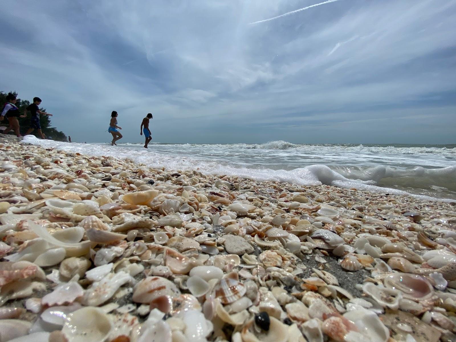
How long would the white clam shell located at (207, 272) be if I held it up to a ruler? Measure in meters. Number only.
Answer:
0.029
width of the orange-tinged shell located at (229, 288)? Measure in meters. Number only.
Answer:
0.023
The length of the seashell located at (105, 288) is what? Measure in meters. Number only.
Answer:
0.043
What's the 3D distance the seashell located at (105, 288) to the ribbed scallop shell located at (154, 289)? Measure in meters. Number only.
Answer:
0.038
how big is the ribbed scallop shell located at (154, 289) lengthwise
Measure in meters. Number only.
Answer:
0.035
Any idea how far the orange-tinged shell located at (229, 288) is from the white clam shell located at (207, 272)? Measure in meters. Number only.
Answer:
0.026
